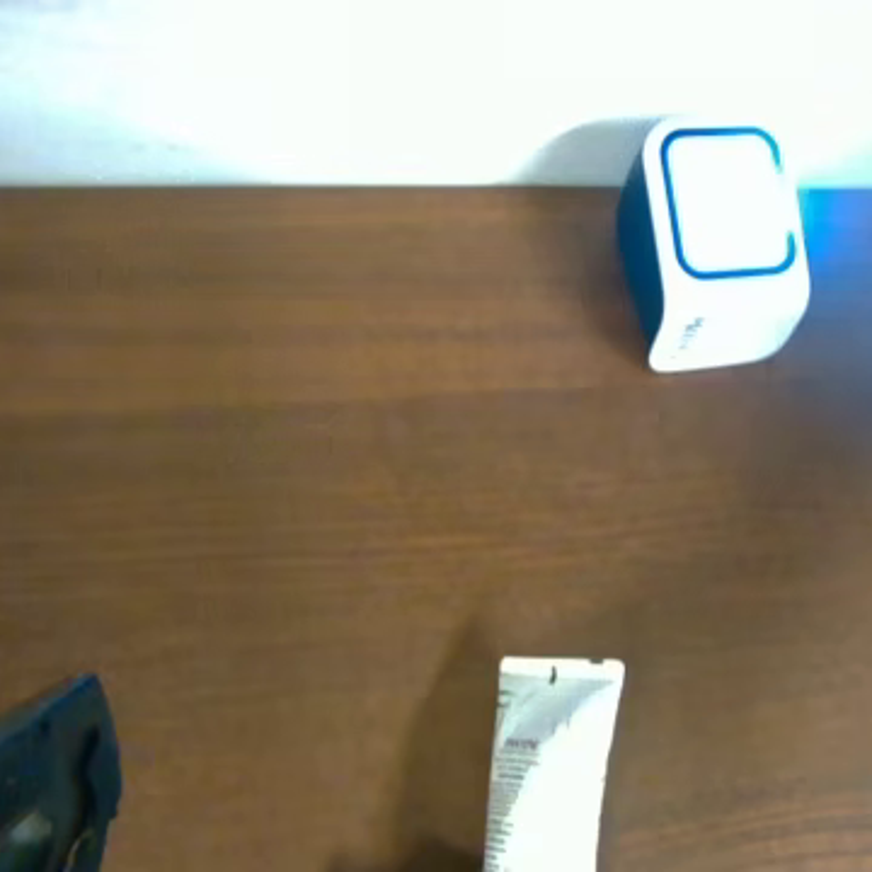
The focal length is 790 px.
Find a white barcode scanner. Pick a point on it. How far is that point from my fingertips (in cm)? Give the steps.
Where the fingertips would meet: pixel (500, 717), depth ≈ 9.5 cm
White barcode scanner: pixel (710, 238), depth ≈ 44.1 cm
Ahead = object depth − fingertip depth = 44.1 − 9.5 = 34.6 cm
Right of the fingertips ≈ 11.4 cm
Down from the fingertips ≈ -14.6 cm
Total distance = √(ahead² + right² + down²) = √(34.6² + 11.4² + (-14.6)²) = 39.2 cm
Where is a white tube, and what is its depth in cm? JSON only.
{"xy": [543, 730], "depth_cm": 33.6}
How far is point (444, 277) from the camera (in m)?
0.488
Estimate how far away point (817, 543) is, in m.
0.454
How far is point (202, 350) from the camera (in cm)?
44.1
